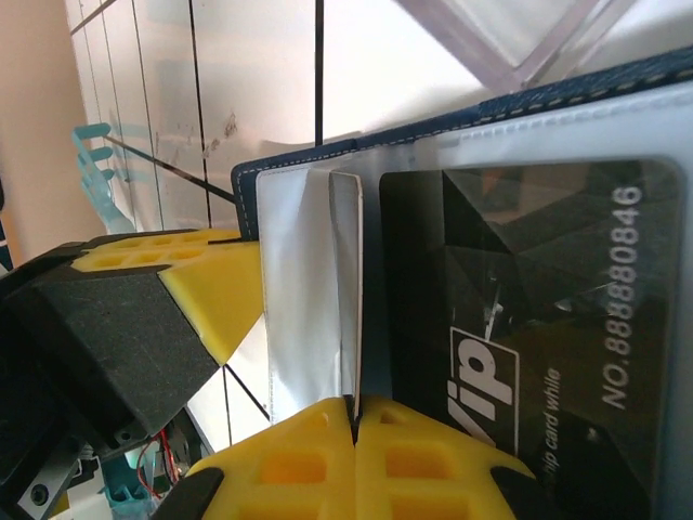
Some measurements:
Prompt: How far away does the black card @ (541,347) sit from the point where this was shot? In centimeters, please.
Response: 6.4 centimeters

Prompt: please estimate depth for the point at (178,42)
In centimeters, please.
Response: 20.1 centimeters

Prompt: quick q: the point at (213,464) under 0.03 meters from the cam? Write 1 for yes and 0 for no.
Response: 0

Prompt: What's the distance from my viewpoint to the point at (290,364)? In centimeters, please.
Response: 13.6 centimeters

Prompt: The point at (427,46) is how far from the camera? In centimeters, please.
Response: 8.5 centimeters

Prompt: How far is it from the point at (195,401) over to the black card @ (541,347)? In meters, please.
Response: 0.316 meters

